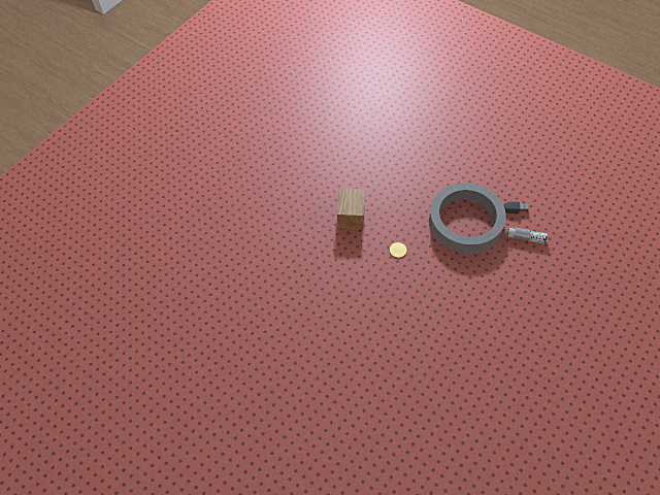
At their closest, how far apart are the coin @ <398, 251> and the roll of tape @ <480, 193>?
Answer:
0.042 m
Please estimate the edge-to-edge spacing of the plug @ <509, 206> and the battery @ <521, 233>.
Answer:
0.027 m
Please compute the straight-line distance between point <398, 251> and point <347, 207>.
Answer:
0.089 m
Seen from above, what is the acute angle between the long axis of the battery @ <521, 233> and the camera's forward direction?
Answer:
74°
